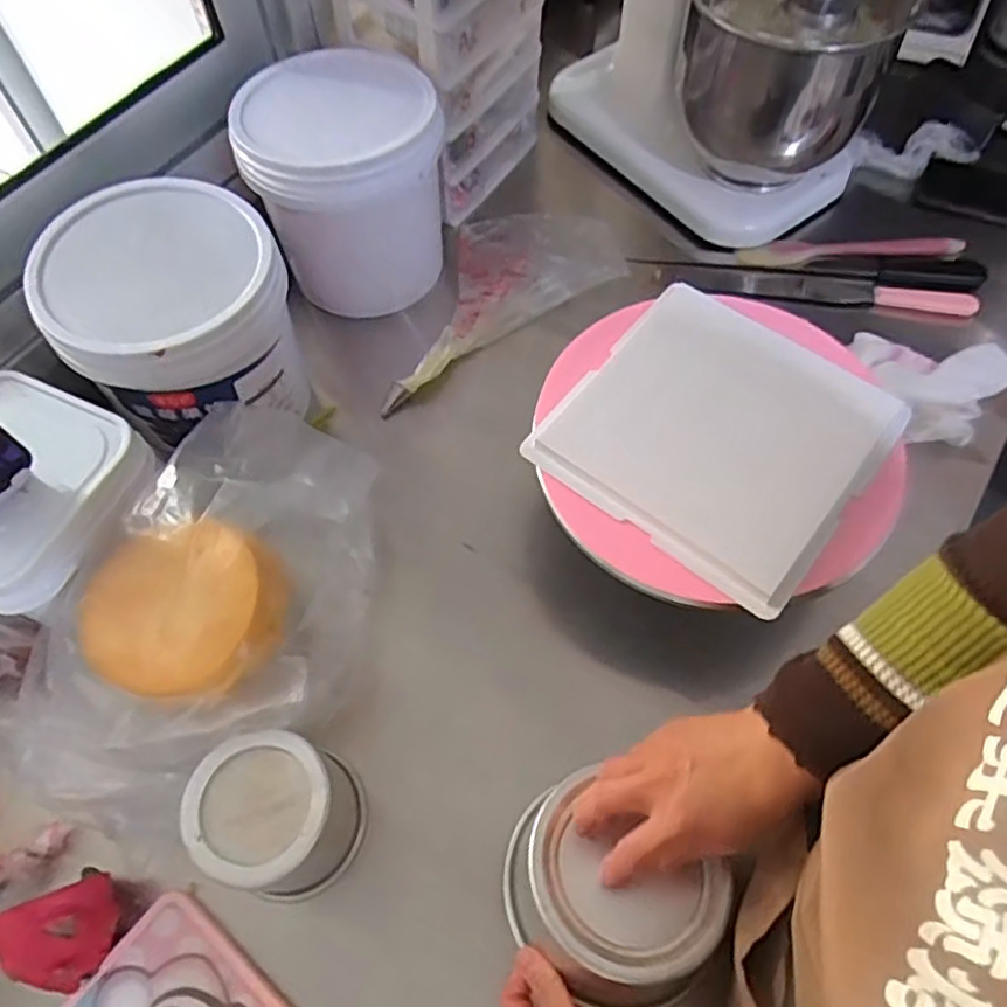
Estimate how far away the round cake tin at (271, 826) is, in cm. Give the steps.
Edge pixels: (179, 815), (365, 815)
Real size ~ 13.8 cm
Size in pixels = 365 - 179 = 186 px
Focal length ~ 740 px
Depth = focal length * real size / size in pixels = 740 * 13.8 / 186 = 54.9 cm
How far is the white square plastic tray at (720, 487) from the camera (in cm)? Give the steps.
Edge pixels: (555, 402), (815, 588)
Real size ~ 24.7 cm
Size in pixels = sqrt((815 - 555)**2 + (588 - 402)**2) = 320 px
Depth = focal length * real size / size in pixels = 740 * 24.7 / 320 = 57.1 cm
